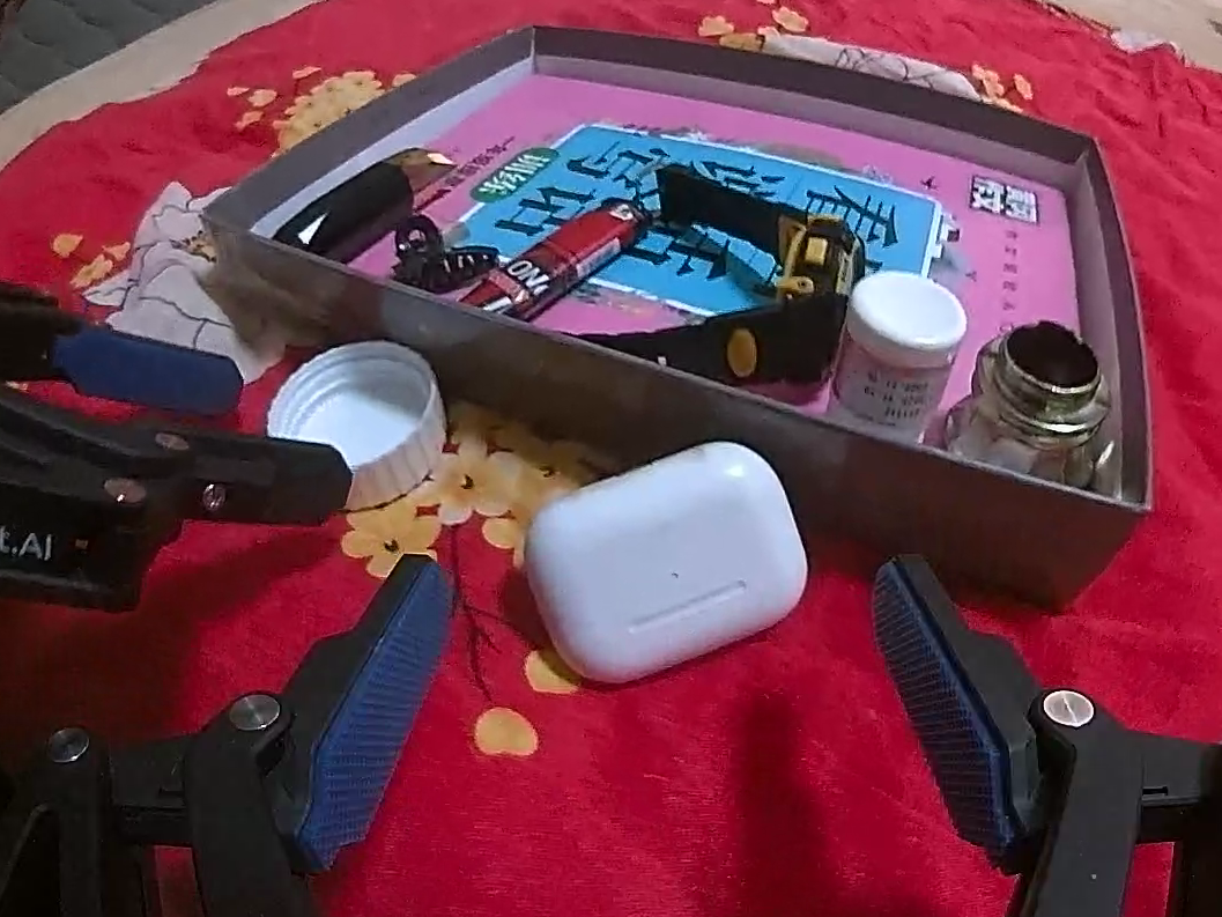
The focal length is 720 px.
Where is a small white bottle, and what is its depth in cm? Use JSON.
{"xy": [902, 338], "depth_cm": 14.0}
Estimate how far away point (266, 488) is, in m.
0.12
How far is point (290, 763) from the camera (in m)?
0.06
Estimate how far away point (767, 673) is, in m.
0.14
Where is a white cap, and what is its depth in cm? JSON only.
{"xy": [369, 400], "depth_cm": 19.1}
